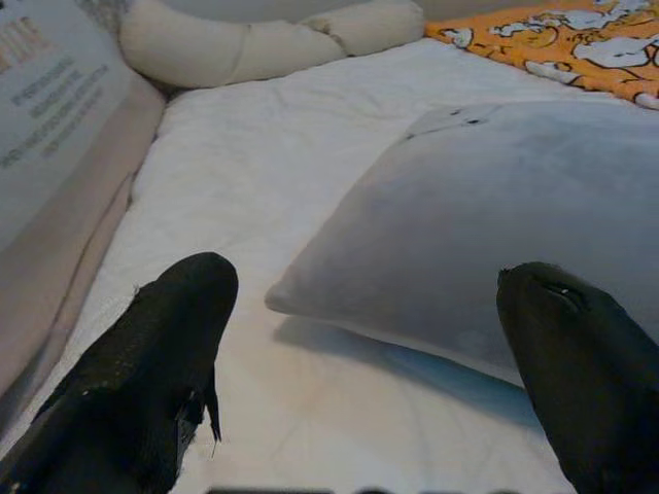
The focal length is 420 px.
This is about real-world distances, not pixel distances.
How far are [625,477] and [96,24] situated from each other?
1.019m

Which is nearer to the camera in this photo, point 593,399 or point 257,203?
point 593,399

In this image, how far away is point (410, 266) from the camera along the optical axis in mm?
257

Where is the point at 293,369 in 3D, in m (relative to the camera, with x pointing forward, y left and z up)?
(0.322, 0.028, -0.091)

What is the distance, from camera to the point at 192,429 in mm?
79

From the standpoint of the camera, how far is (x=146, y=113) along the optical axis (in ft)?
2.758

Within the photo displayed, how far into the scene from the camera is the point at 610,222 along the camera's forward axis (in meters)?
0.212

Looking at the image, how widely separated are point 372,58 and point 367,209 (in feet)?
2.806

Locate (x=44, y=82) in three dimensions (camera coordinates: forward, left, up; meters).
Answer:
(0.563, 0.382, 0.225)

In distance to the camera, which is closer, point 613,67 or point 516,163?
point 516,163

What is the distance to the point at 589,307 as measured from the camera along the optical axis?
0.243 ft

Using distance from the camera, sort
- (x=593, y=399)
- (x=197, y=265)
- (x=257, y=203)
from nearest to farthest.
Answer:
1. (x=593, y=399)
2. (x=197, y=265)
3. (x=257, y=203)

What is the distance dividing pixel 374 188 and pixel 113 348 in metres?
0.250

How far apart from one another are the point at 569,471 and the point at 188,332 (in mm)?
71

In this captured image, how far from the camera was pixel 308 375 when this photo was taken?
316 millimetres

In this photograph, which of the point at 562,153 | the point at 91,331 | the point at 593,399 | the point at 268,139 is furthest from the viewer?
the point at 268,139

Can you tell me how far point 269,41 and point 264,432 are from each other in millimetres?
963

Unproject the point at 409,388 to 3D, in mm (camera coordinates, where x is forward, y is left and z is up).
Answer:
(291, -54, -95)

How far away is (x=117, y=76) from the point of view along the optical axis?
2.652ft

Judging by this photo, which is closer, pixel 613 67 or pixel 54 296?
pixel 54 296

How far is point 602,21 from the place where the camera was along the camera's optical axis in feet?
3.057

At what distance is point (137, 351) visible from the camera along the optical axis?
6.3 centimetres

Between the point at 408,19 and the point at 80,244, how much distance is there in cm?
96.1
